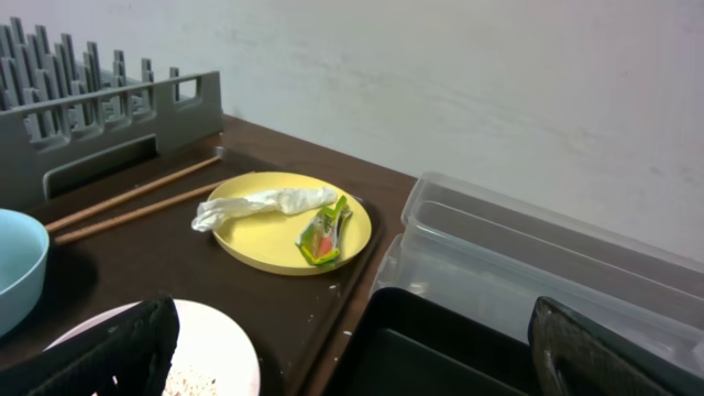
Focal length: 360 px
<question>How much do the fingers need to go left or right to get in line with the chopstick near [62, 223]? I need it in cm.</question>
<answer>27.3 cm to the left</answer>
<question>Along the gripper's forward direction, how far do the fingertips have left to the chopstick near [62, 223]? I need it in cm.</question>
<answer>about 22.0 cm</answer>
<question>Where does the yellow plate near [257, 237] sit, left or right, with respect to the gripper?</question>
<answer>left</answer>
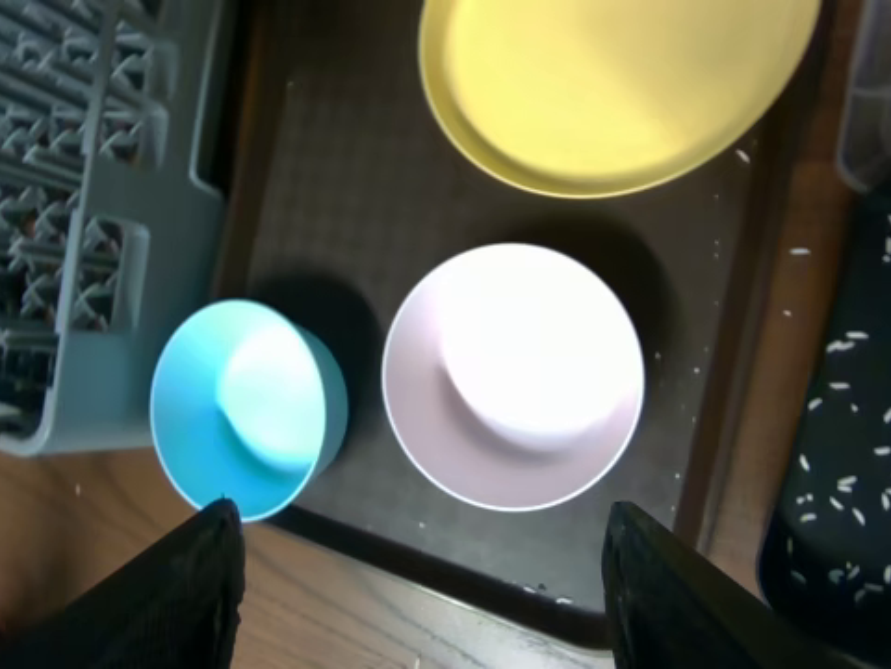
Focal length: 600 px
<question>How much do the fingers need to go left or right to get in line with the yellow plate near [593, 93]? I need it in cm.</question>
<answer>8.8 cm to the right</answer>
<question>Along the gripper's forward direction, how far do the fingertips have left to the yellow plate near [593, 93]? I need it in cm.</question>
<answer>about 25.7 cm</answer>
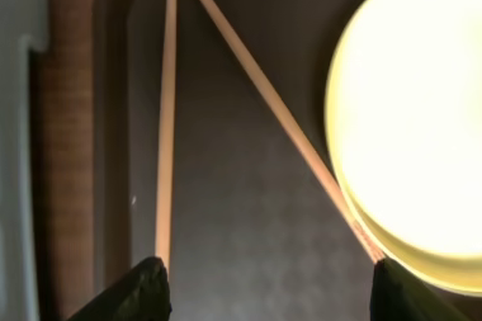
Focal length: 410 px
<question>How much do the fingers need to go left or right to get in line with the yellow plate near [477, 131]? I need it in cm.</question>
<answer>12.9 cm to the right</answer>
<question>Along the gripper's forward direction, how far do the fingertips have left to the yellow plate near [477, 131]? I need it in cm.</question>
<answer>about 15.3 cm</answer>
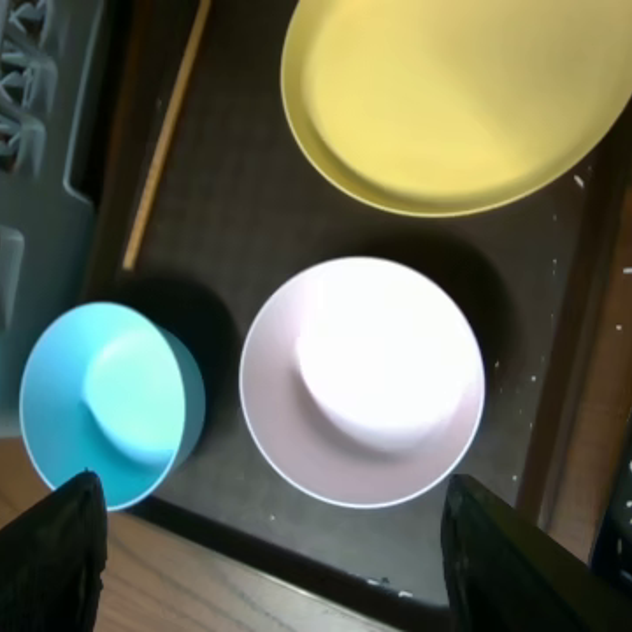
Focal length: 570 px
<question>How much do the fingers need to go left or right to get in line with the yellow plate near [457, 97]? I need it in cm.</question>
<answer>10.2 cm to the right</answer>
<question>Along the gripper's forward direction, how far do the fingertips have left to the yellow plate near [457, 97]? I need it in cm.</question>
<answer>about 26.0 cm</answer>
